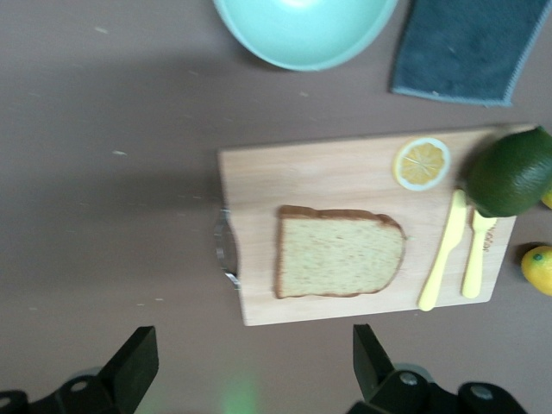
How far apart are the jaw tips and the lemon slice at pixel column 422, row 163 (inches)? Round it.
Around 10 inches.
